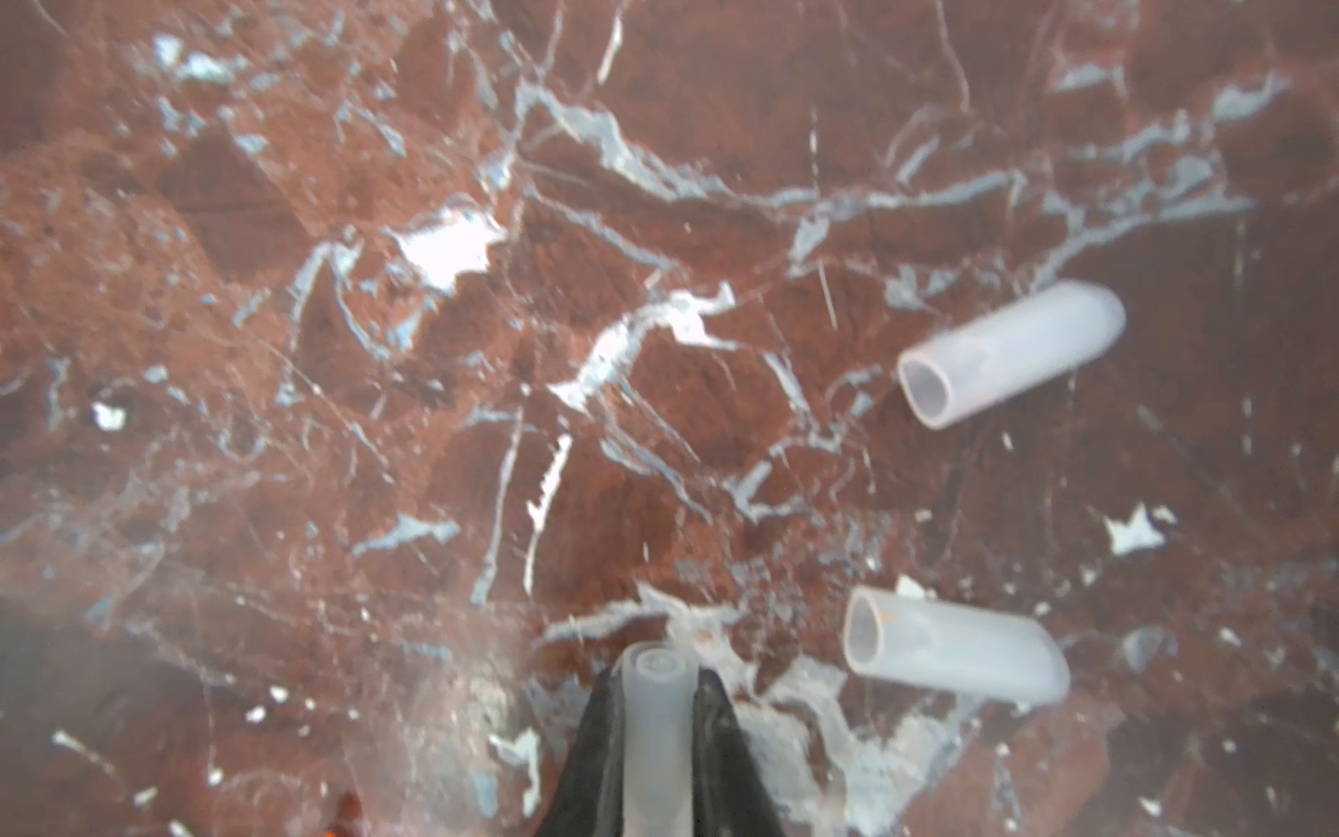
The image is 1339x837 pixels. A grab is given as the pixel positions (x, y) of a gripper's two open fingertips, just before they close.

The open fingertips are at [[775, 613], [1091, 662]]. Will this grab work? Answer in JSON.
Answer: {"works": true}

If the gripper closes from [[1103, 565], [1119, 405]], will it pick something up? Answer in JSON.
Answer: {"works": false, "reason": "misses"}

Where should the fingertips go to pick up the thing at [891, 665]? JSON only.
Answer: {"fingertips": [[919, 737], [948, 539]]}

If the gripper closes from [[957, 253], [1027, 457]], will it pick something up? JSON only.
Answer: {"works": true}

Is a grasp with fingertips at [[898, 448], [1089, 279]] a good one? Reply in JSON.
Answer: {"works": true}

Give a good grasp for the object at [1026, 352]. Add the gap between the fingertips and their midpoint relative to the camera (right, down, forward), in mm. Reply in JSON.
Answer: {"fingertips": [[953, 265], [1026, 447]], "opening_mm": 38, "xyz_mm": [70, -13, 98]}

